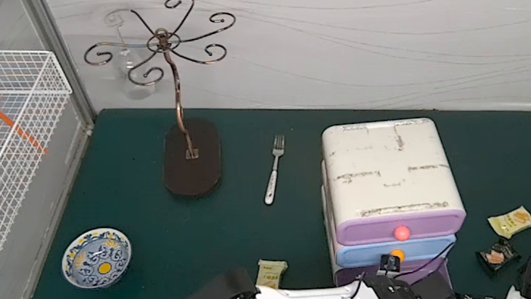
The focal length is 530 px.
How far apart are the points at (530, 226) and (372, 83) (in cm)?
44.6
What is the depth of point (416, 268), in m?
0.82
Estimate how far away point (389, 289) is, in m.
0.66
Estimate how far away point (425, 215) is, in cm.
79.9
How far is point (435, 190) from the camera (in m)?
0.84
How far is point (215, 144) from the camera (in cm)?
114.2
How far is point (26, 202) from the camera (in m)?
0.69
